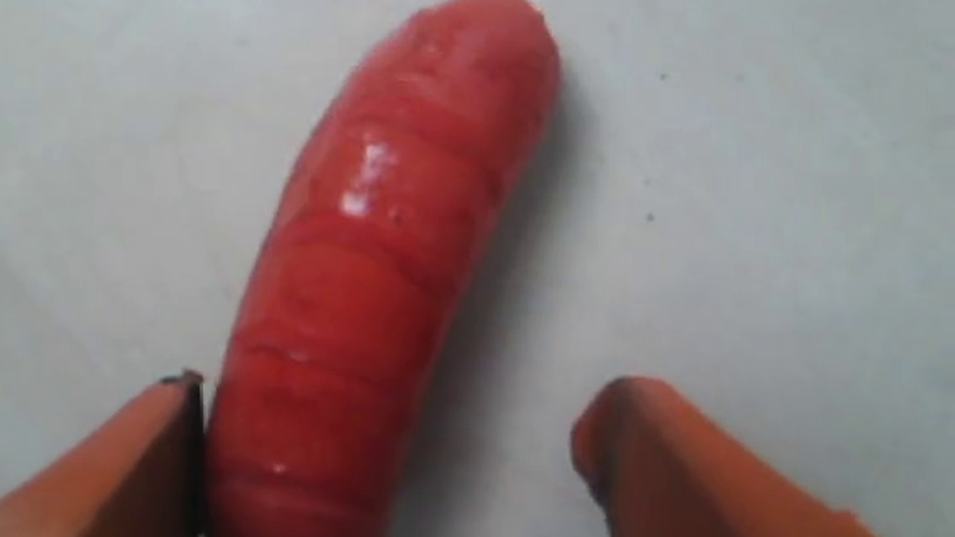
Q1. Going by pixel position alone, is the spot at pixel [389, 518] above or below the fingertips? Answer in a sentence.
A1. In the picture, the spot at pixel [389, 518] is below the fingertips.

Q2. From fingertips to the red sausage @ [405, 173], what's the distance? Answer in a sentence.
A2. The distance from the fingertips to the red sausage @ [405, 173] is 0.041 m.

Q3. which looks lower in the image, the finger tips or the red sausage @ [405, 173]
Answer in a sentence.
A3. In the image, the finger tips appear lower than the red sausage @ [405, 173].

